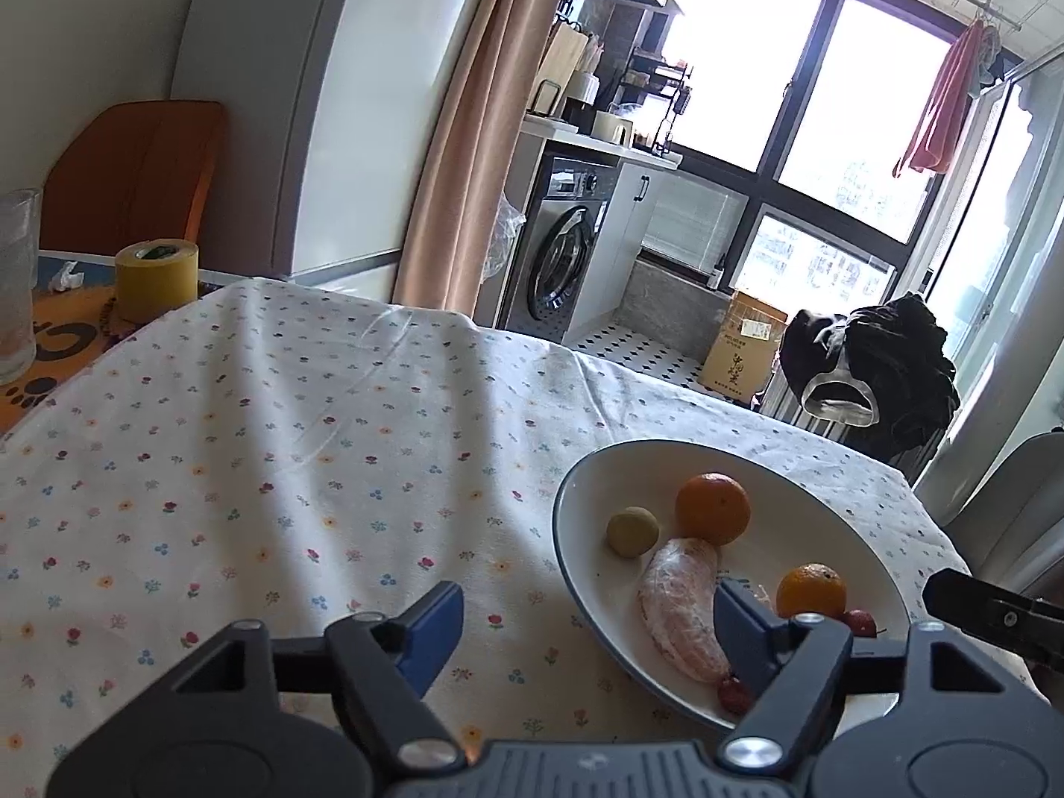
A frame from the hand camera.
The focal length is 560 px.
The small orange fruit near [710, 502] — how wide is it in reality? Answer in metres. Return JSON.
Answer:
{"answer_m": 0.044}
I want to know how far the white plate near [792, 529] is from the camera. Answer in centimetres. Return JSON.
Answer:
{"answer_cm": 33.2}
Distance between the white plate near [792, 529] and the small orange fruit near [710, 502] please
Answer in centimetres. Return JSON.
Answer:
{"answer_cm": 7.1}
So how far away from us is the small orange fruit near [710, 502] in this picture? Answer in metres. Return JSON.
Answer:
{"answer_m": 0.302}
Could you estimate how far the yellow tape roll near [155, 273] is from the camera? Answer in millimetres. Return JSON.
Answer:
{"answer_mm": 319}
